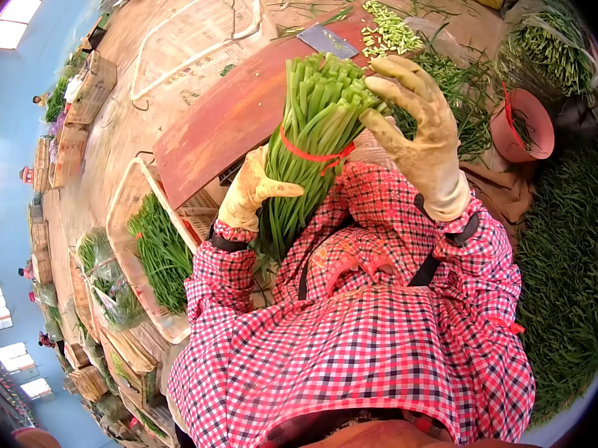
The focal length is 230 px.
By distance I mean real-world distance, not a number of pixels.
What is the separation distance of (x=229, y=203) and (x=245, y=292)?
0.160 meters

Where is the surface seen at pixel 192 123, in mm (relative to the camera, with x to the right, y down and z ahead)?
(-339, -321, 630)

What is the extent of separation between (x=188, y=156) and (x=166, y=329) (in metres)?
0.704

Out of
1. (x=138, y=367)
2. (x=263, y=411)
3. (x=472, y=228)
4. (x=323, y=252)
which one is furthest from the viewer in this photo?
(x=138, y=367)

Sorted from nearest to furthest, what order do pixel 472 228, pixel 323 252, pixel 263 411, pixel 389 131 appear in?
pixel 263 411 → pixel 389 131 → pixel 472 228 → pixel 323 252

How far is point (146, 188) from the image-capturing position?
2.966 feet

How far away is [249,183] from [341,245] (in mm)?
178

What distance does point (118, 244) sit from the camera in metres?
0.894

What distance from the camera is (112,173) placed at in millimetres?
1343

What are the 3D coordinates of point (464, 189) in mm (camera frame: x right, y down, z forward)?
(177, -35, 199)

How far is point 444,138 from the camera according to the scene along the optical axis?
162mm

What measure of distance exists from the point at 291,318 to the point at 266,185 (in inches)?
7.66

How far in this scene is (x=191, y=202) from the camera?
2.768ft

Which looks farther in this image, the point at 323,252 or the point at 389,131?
the point at 323,252

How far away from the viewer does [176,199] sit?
0.680 meters

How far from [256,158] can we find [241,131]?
300 millimetres

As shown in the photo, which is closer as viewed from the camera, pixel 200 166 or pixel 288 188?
pixel 288 188

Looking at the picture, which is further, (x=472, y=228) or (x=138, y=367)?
(x=138, y=367)

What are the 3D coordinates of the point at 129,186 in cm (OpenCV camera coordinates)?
(-75.9, -16.4, 82.9)

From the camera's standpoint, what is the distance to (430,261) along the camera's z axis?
37.3cm

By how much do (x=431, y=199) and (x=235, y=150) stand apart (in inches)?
20.46

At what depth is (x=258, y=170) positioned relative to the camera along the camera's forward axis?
337 millimetres

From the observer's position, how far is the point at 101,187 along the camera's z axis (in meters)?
1.393
